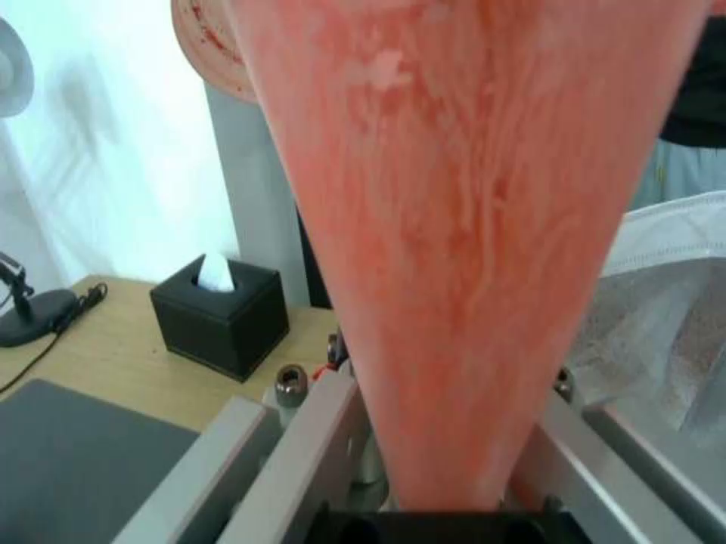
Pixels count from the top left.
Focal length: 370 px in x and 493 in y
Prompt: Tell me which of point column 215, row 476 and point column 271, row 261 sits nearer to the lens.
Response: point column 215, row 476

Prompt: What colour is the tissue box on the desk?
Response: The tissue box is black.

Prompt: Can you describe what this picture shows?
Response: A large reddish-pink tapered object fills the middle of the view between metal gripper bars, with a wooden desk holding a tissue box on the left and pale fabric on the right.

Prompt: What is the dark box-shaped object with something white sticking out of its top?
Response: A tissue box

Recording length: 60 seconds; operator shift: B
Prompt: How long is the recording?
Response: The recording is 60 seconds long.

